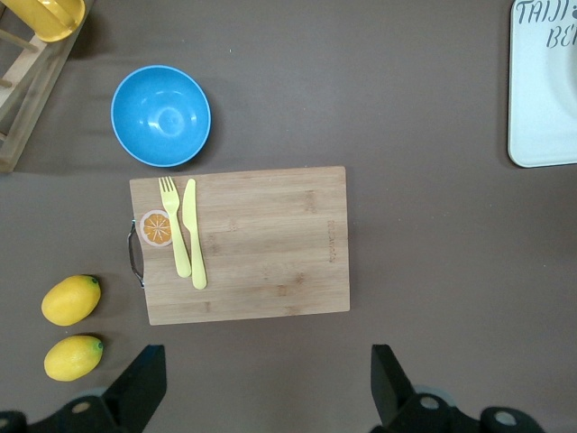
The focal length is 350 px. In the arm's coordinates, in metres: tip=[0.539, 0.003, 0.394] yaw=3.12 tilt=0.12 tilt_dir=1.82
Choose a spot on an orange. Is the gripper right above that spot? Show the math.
Orange: at (155, 225)
Going straight down, the gripper lands at: (276, 211)
Offset right in the image ≈ -0.187 m
Offset up in the image ≈ -0.016 m
Image right, in the arm's axes = (cos(yaw), sin(yaw)) = (cos(3.12), sin(3.12)) = (-1.000, 0.022)
Image up, in the arm's axes = (-sin(yaw), cos(yaw)) = (-0.022, -1.000)
Move = offset right × image right + offset up × image up = -0.187 × (-1.000, 0.022) + (-0.016) × (-0.022, -1.000) = (0.187, 0.012) m
Target = tip + move = (0.539, 0.003) + (0.187, 0.012) = (0.726, 0.015) m
Length of the move = √(0.187² + 0.012²) = 0.187 m
Lined up (within 0.02 m)? 0.187 ≥ 0.02, so no
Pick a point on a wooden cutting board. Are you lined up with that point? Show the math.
Wooden cutting board: at (273, 229)
Going straight down, the gripper lands at: (276, 211)
Offset right in the image ≈ -0.006 m
Offset up in the image ≈ -0.028 m
Image right, in the arm's axes = (cos(yaw), sin(yaw)) = (cos(3.12), sin(3.12)) = (-1.000, 0.022)
Image up, in the arm's axes = (-sin(yaw), cos(yaw)) = (-0.022, -1.000)
Move = offset right × image right + offset up × image up = -0.006 × (-1.000, 0.022) + (-0.028) × (-0.022, -1.000) = (0.007, 0.028) m
Target = tip + move = (0.539, 0.003) + (0.007, 0.028) = (0.546, 0.031) m
Length of the move = √(0.007² + 0.028²) = 0.029 m
Lined up (within 0.02 m)? 0.029 ≥ 0.02, so no
